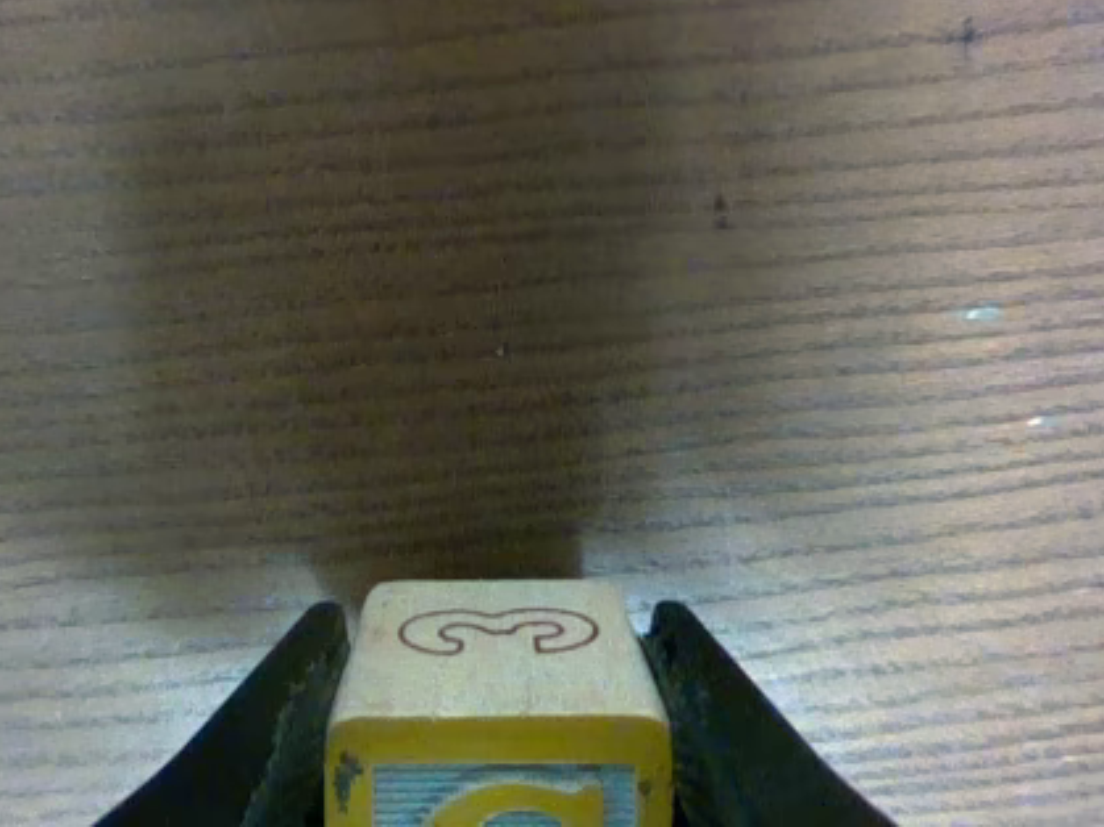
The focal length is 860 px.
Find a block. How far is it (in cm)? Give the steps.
Position in the image: (496, 717)
Edges: (335, 704), (660, 704)
Size in the image = 660 - 335 = 325 px
Actual size ≈ 2.8 cm
Depth = focal length · actual size / size in the image = 860 · 2.8 / 325 = 7.4 cm
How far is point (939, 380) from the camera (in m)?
0.11
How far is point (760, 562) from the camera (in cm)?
11.6
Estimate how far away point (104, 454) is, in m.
0.11
